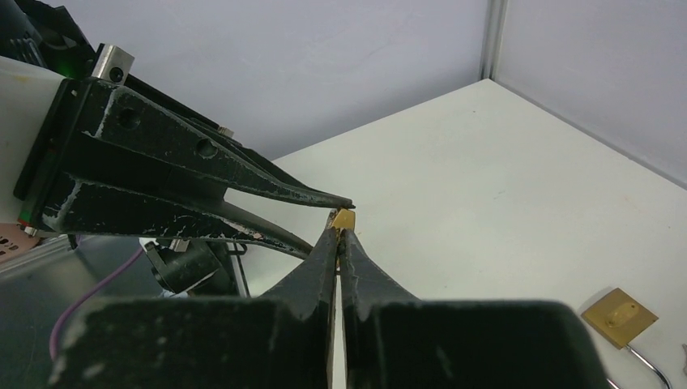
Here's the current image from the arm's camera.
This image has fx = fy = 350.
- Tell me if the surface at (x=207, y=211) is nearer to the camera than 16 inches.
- Yes.
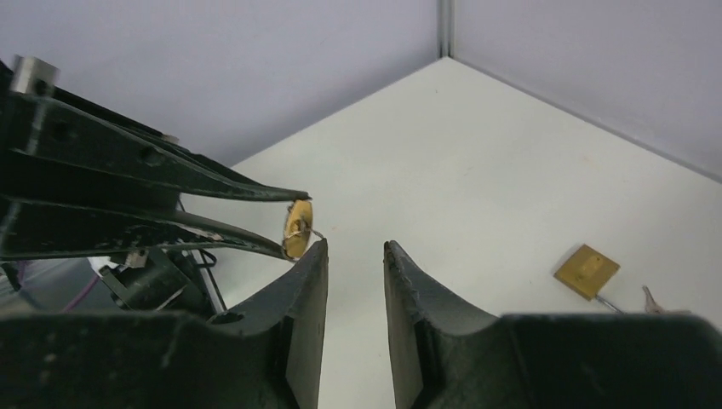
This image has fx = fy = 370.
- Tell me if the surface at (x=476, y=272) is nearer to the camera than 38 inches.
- Yes.
